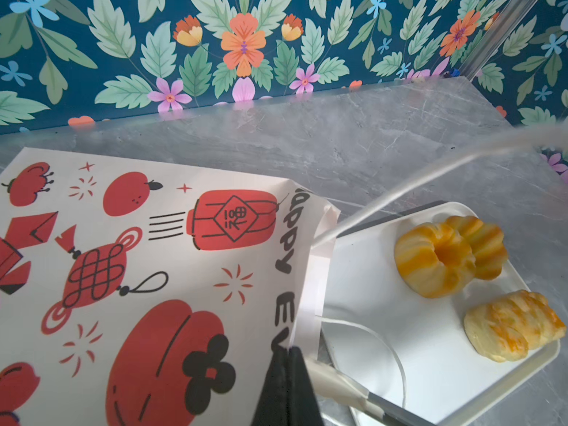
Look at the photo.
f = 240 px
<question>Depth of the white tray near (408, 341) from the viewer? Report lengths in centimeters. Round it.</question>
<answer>29 cm</answer>
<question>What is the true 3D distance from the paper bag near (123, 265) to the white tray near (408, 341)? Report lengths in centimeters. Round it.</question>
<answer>30 cm</answer>
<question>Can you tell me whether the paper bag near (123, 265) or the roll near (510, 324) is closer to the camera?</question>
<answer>the paper bag</answer>
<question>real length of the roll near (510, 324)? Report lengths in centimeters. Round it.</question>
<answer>10 cm</answer>
